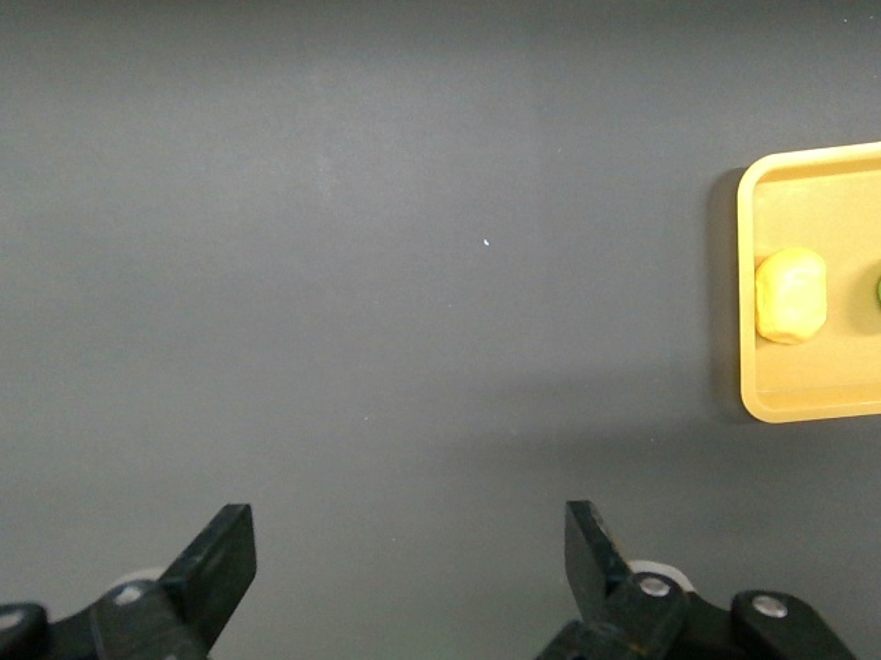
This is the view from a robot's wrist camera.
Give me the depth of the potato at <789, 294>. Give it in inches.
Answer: 19.4 in
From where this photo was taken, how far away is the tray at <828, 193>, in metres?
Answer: 0.522 m
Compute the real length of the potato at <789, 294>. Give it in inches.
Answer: 3.6 in
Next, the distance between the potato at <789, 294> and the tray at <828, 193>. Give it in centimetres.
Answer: 12.2 cm
